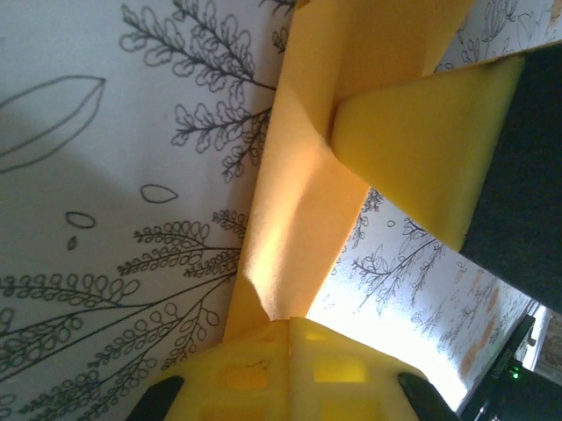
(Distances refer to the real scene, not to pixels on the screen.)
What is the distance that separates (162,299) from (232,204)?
2.4 cm

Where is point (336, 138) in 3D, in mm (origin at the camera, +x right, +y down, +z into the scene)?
(13, -18, 83)

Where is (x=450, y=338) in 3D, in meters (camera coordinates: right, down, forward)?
(0.106, 0.082, 0.216)

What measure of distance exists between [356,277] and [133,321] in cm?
7.5

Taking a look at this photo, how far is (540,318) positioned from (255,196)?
56.2 centimetres

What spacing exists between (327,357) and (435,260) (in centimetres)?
11.1

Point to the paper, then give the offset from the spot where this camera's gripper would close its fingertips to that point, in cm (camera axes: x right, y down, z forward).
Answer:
[299,202], offset (0.2, -3.7, -0.9)

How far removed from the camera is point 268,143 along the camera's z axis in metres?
0.074

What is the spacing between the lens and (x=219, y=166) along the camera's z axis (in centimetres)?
6.9

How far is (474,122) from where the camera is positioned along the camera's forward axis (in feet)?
0.178

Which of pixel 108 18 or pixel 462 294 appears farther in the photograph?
pixel 462 294

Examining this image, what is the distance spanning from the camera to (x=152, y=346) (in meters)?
0.069

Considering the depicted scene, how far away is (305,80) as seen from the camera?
75mm

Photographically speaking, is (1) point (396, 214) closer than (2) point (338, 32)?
No

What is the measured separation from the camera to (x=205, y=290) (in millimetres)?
75

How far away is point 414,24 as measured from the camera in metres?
0.093

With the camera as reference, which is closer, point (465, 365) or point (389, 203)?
point (389, 203)

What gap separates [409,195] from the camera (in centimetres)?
6.6
